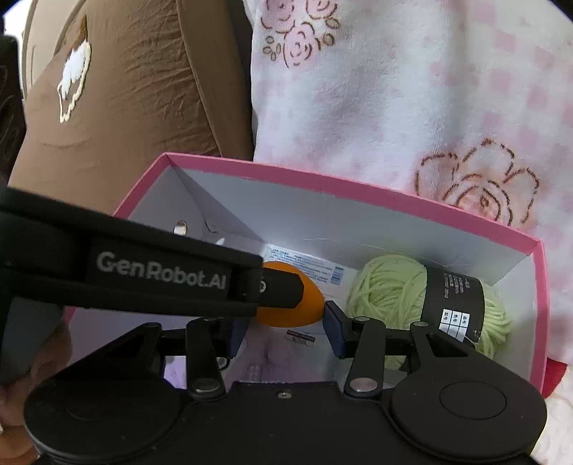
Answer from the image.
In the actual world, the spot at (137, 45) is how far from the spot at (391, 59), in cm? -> 20.5
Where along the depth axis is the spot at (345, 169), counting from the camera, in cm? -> 18.1
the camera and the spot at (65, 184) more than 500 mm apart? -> No.
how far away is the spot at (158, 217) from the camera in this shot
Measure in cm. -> 20.7
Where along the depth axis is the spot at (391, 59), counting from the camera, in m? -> 0.117
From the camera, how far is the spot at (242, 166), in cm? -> 17.0
